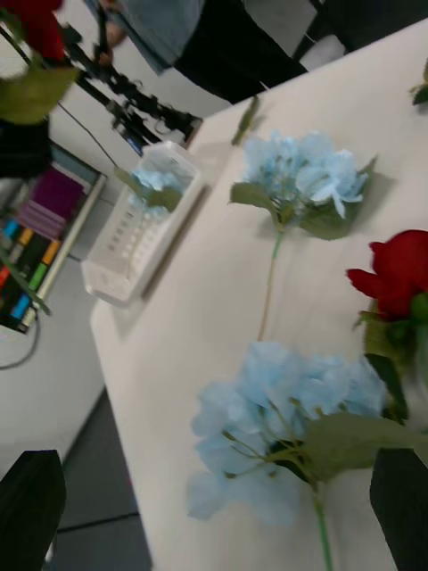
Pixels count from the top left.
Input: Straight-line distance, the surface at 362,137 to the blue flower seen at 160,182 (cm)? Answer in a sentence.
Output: Going straight from the surface at 362,137 to the blue flower seen at 160,182 covers 50.4 centimeters.
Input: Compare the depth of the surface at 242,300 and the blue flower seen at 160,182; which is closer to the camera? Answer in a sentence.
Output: Comparing how far the surface at 242,300 and the blue flower seen at 160,182 are from the camera, the nearer is the surface at 242,300.
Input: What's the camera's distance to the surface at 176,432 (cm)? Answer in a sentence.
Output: The camera's distance to the surface at 176,432 comes out to 47.5 centimeters.
